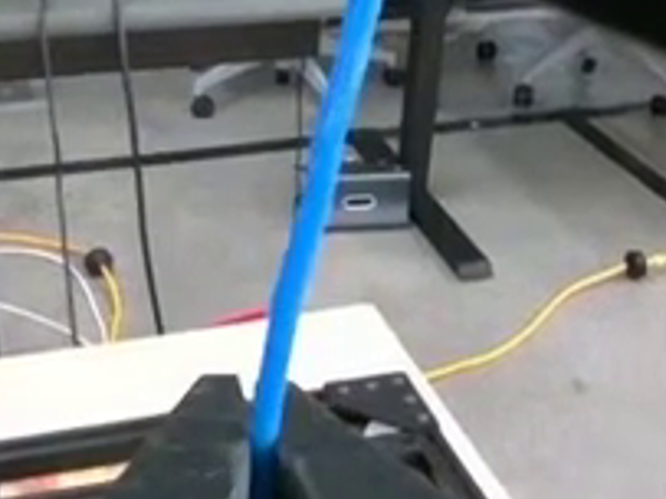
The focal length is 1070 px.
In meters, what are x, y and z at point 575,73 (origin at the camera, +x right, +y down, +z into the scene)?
(0.713, -0.533, 3.371)

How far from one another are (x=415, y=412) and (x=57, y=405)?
0.795 ft

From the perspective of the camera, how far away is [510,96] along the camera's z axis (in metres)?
3.198

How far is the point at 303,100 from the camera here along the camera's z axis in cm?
310.8

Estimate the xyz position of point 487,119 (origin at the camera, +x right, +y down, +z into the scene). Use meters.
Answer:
(0.414, -0.364, 3.082)

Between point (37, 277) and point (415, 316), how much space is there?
81.0 centimetres

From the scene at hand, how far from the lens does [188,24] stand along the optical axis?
831 millimetres

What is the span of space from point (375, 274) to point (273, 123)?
2.555ft

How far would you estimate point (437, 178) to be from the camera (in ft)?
9.126

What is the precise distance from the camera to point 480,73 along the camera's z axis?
3356 millimetres

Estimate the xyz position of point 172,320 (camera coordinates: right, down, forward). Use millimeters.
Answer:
(-337, 145, 2174)

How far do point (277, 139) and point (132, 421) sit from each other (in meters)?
2.257

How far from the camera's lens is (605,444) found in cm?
195.4

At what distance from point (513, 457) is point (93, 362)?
127.2 cm

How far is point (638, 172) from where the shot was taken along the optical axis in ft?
9.370

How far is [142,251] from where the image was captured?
2.379m

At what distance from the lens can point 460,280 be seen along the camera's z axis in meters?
2.379
